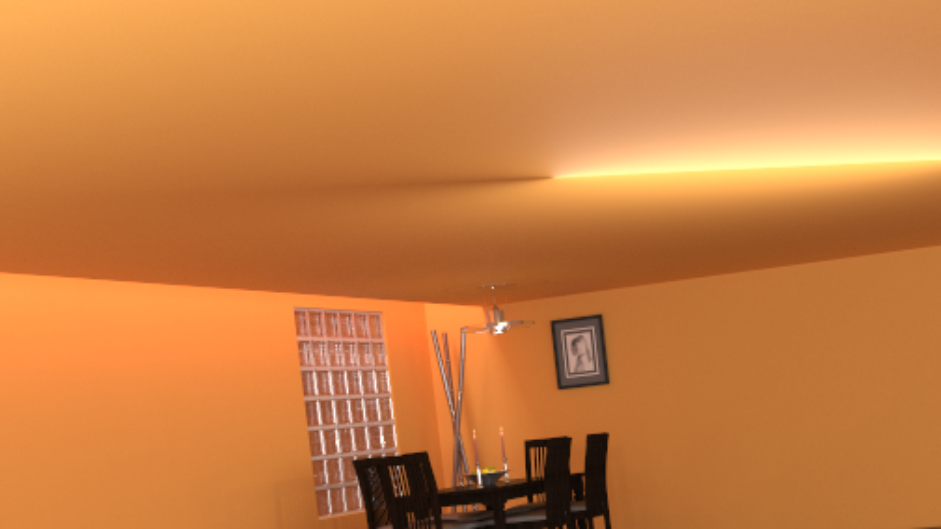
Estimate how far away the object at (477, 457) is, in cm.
905.8
